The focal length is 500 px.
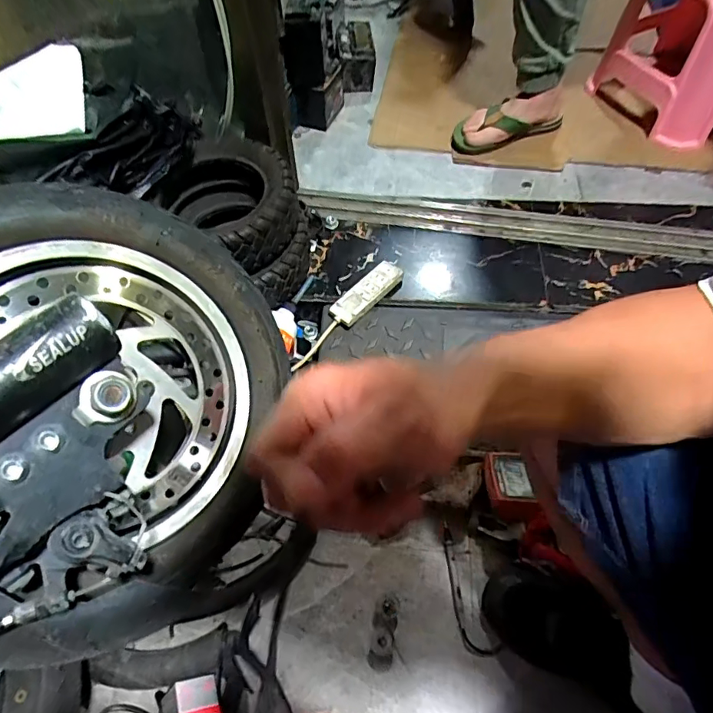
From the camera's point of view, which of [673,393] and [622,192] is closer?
[673,393]

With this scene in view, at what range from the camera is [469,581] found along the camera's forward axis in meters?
0.69

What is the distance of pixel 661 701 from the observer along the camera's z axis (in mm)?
512

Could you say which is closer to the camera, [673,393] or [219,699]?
[673,393]

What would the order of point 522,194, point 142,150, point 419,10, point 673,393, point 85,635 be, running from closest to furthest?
point 85,635, point 673,393, point 142,150, point 522,194, point 419,10

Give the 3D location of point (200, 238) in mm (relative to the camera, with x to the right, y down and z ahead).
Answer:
(-98, -75, 317)

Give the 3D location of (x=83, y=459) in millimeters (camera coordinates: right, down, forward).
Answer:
(-123, 46, 226)

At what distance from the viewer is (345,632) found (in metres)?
0.66

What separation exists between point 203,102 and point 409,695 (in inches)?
36.40

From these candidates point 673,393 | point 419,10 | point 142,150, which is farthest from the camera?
point 419,10

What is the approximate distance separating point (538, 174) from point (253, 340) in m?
0.90

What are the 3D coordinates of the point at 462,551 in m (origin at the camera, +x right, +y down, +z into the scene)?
(0.151, 0.277, 0.711)

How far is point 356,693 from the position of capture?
2.055 ft

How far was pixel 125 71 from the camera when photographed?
767 mm

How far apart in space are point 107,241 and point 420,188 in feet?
2.68

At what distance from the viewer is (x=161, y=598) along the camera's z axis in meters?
0.26

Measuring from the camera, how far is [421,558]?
2.296ft

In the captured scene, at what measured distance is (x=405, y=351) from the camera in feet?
2.81

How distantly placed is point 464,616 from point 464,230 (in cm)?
66.0

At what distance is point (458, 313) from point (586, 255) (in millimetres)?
268

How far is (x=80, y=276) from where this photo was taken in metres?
0.26

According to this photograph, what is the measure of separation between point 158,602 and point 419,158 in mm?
990

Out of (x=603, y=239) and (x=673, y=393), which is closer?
(x=673, y=393)
